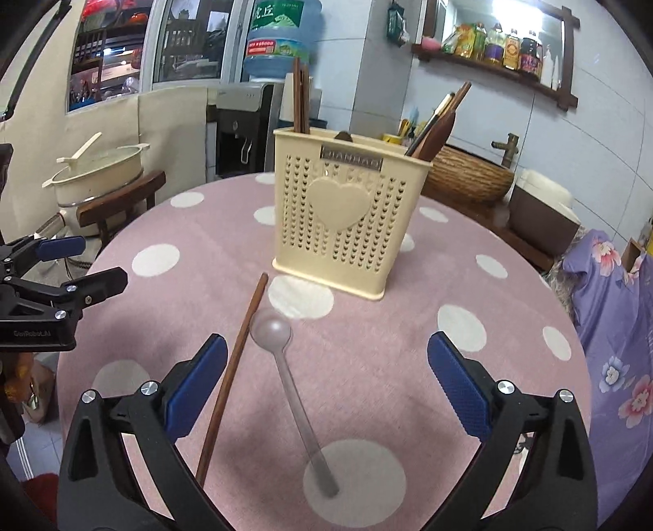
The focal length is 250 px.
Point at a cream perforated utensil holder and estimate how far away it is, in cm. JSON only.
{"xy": [347, 216], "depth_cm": 22.4}
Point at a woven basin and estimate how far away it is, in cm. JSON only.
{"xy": [469, 175], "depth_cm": 60.3}
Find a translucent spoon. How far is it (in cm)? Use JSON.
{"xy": [292, 384], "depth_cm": 17.7}
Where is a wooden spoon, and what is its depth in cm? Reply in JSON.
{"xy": [439, 130], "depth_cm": 16.4}
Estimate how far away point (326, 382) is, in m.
0.18
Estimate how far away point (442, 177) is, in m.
0.66
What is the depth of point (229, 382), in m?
0.17
